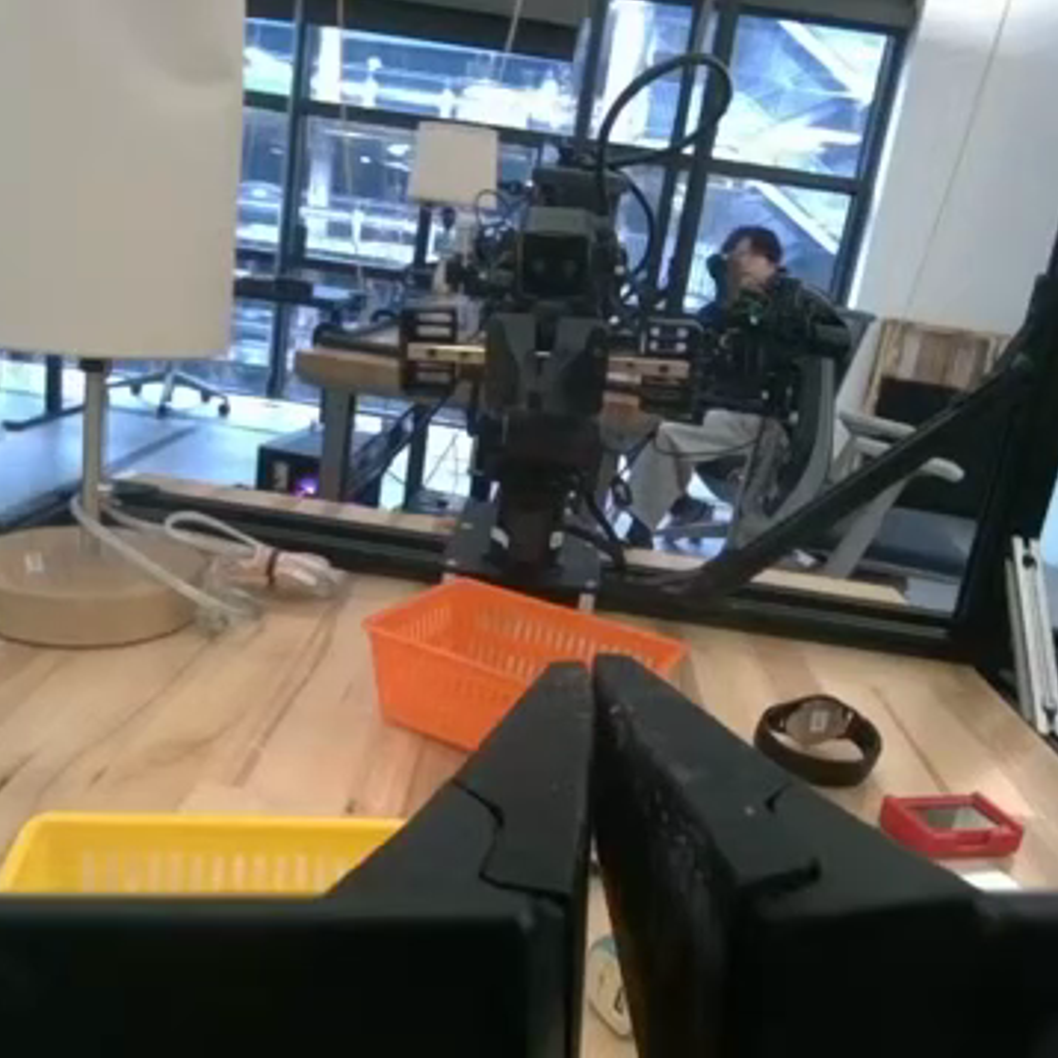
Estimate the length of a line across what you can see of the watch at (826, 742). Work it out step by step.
Actual size ≈ 6.4 cm
Endpoints: (769, 710), (872, 769)
Apparent size = √((872 − 769)² + (769 − 710)²) = 119 px
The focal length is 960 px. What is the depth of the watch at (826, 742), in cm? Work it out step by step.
Depth = focal length × actual size / apparent size = 960 × 6.4 / 119 = 51.6 cm
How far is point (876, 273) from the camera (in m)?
3.754
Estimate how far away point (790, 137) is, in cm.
382.8
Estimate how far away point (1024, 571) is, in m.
0.703
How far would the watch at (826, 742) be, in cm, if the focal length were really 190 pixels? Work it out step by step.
Depth = focal length × actual size / apparent size = 190 × 6.4 / 119 = 10.2 cm
